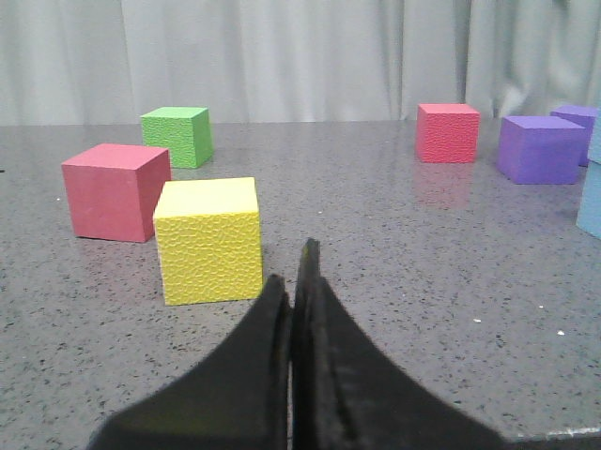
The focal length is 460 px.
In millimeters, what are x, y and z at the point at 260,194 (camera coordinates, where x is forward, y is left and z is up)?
(461, 41, 10)

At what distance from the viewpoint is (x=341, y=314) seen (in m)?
0.096

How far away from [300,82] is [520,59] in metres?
0.368

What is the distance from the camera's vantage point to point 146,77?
2.434ft

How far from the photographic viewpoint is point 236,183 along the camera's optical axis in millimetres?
309

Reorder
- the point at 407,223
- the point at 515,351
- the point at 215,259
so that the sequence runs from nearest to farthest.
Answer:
the point at 515,351 → the point at 215,259 → the point at 407,223

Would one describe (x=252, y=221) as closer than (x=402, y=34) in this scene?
Yes

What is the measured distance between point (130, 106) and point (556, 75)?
2.359 ft

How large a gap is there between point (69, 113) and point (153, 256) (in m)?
0.538

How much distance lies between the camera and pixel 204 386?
0.068m

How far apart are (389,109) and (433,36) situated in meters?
0.131

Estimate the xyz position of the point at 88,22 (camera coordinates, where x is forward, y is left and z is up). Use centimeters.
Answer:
(71.3, 32.6, 27.9)

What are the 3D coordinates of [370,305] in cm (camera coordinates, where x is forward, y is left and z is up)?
(28.2, -4.2, -6.2)

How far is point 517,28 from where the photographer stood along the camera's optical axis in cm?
75.4

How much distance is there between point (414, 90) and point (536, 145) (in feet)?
1.087

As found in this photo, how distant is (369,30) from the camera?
730mm

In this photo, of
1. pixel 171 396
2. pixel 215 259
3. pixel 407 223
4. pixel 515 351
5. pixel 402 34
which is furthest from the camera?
pixel 402 34

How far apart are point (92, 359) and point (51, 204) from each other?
0.249 metres

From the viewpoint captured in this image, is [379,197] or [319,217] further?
[379,197]

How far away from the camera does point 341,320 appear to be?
0.307 feet

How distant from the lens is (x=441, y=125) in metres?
0.538

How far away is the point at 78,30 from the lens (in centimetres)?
71.7

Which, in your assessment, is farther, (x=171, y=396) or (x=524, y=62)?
(x=524, y=62)
